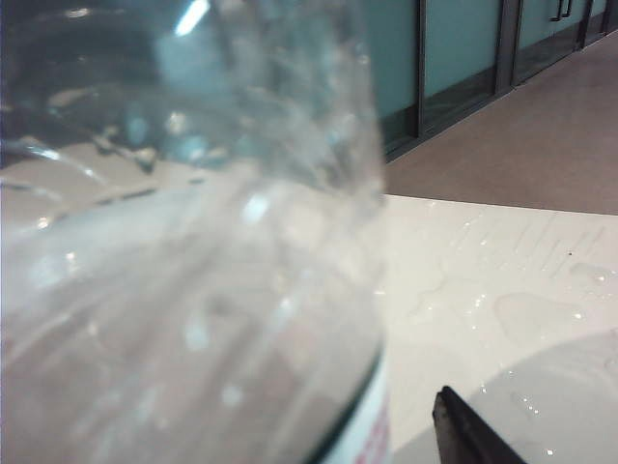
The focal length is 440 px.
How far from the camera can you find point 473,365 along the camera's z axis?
0.202 m

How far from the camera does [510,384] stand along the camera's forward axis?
0.628ft

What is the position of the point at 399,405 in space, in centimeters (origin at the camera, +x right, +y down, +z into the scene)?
(3.6, 7.5, 18.9)

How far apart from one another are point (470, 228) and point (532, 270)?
0.179 ft

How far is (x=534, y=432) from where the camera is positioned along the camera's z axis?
0.562ft

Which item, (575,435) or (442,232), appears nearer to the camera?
(575,435)

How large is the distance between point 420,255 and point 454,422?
0.645 ft

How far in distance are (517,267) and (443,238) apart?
0.167 feet

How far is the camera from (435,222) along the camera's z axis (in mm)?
311

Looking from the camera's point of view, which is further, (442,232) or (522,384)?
(442,232)

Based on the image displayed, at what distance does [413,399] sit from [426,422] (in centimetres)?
1.2

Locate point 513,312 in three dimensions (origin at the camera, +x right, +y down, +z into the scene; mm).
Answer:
(103, 42, 228)

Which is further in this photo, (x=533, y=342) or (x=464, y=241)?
(x=464, y=241)

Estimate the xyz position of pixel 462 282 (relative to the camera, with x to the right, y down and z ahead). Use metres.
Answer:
(0.085, 0.030, 0.253)

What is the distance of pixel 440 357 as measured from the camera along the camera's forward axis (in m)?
0.209

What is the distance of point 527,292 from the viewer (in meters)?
0.240

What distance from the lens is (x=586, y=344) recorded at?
8.05 inches

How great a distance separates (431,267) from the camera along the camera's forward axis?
0.269 meters

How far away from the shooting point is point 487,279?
25.3cm

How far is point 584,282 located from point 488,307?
5.7 centimetres
